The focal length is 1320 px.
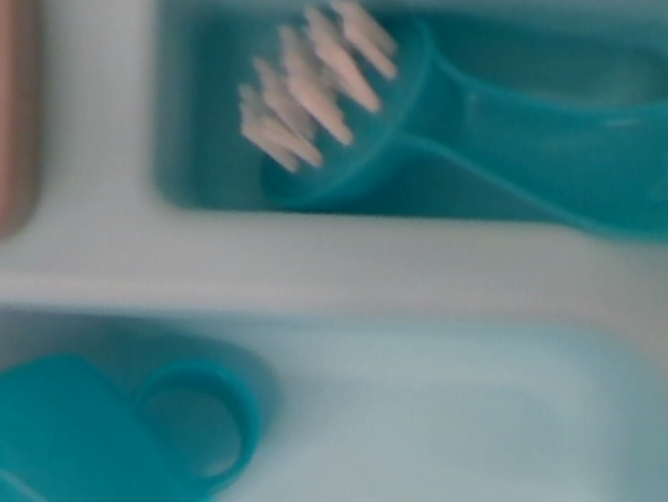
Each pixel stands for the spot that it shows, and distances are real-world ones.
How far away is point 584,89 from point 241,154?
2.65 inches

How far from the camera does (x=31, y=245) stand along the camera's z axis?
218 millimetres

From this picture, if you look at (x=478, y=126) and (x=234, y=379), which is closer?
(x=478, y=126)

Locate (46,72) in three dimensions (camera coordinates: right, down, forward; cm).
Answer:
(-4.7, -2.9, 21.7)

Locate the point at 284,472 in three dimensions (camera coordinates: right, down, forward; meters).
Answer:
(-0.011, 0.047, 0.279)

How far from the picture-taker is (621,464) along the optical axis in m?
0.27

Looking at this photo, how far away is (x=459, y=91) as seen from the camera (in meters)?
0.23

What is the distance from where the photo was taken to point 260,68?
0.24 metres

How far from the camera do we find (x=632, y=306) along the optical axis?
215mm

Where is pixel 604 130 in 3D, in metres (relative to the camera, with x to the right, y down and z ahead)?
(0.044, -0.020, 0.219)

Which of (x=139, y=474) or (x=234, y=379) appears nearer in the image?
(x=139, y=474)

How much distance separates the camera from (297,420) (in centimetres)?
27.9

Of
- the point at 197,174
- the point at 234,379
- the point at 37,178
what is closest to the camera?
the point at 37,178

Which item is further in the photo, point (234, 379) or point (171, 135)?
point (234, 379)

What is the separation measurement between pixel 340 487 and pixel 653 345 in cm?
8.8

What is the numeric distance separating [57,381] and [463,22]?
0.329 ft

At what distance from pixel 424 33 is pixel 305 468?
10.0 cm

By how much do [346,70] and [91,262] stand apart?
0.05 meters

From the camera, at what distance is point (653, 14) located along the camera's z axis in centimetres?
23.3

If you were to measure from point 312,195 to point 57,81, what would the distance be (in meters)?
0.05

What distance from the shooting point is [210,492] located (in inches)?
10.28

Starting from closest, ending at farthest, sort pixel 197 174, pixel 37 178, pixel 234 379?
pixel 37 178 → pixel 197 174 → pixel 234 379

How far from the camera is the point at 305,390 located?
278 millimetres
